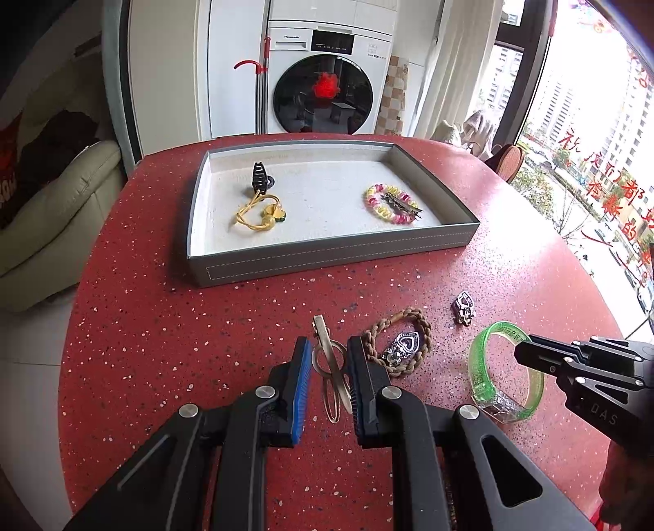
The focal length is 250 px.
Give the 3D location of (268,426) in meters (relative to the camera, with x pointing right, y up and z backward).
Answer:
(-0.018, -0.044, -0.065)

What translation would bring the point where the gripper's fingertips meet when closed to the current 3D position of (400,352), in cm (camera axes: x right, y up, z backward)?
(5.1, -1.8, -4.1)

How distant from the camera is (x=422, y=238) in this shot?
9.03 inches

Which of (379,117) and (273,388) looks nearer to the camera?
(273,388)

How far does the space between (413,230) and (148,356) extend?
24.6 cm

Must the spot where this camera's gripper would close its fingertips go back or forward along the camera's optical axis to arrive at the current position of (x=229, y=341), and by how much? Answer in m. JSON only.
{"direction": "forward", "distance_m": 0.038}

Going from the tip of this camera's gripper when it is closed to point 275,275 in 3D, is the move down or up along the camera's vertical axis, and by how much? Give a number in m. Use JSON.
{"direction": "up", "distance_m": 0.038}

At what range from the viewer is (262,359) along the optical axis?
0.163 m

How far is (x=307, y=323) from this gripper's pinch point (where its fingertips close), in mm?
58

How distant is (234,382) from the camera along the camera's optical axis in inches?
5.92

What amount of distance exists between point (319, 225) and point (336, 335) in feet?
0.393

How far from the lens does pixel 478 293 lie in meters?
0.226

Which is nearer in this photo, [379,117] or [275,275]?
[275,275]

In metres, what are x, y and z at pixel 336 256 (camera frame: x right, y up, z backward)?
(0.005, 0.020, -0.212)

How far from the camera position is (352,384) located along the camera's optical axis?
0.282 feet

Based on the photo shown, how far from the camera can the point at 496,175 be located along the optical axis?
46.8 centimetres

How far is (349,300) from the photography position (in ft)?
0.667

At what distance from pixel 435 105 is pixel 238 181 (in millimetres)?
1211

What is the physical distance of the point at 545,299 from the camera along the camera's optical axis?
0.773ft

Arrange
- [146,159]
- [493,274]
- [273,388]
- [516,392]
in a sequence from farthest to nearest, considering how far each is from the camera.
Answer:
[146,159] → [493,274] → [516,392] → [273,388]

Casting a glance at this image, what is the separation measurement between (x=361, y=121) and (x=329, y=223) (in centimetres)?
119.9

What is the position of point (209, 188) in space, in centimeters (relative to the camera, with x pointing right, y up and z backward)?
(-15.2, 11.6, -28.0)

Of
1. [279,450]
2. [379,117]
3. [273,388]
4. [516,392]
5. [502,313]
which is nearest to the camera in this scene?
[273,388]

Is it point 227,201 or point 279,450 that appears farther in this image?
point 227,201

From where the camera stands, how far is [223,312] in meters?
0.182

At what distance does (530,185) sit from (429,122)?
13.573 feet

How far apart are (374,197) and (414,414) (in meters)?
0.257
